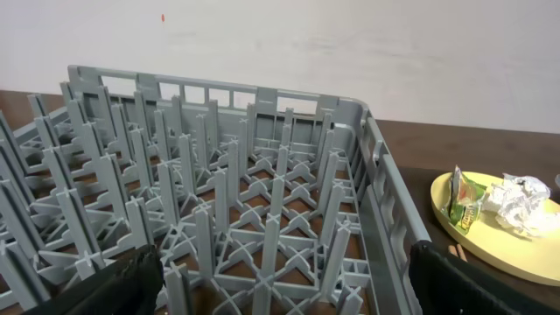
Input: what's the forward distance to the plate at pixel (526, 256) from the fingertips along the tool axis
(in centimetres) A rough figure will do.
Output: 17 centimetres
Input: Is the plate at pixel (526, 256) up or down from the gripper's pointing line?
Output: down
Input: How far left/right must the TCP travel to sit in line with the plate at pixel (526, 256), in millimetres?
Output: 276 millimetres to the right
